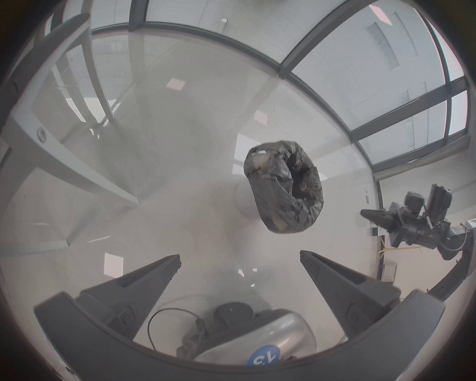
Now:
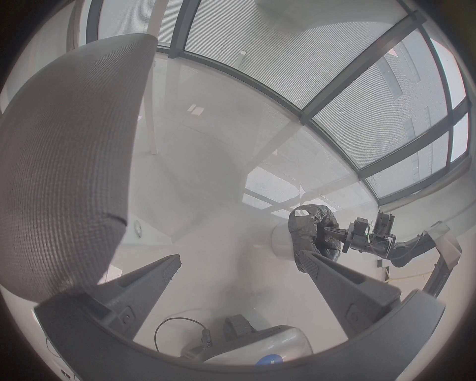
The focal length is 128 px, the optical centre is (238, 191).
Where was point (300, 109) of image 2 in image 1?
[279, 62]
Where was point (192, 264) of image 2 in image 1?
[140, 227]
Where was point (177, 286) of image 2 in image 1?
[127, 253]
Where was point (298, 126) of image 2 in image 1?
[277, 81]
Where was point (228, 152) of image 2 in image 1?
[182, 105]
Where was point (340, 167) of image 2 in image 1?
[328, 126]
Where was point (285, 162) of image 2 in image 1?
[256, 113]
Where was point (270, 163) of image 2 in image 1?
[235, 113]
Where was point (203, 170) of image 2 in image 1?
[151, 126]
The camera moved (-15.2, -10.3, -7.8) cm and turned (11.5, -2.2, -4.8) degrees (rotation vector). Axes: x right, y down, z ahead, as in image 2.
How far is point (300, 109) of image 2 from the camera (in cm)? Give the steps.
Same point in image 1: (279, 62)
Lens distortion: too large to triangulate
Depth by eye ≈ 116.0 cm
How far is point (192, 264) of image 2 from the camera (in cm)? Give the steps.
Same point in image 1: (140, 227)
Lens distortion: too large to triangulate
Depth by eye ≈ 40.6 cm
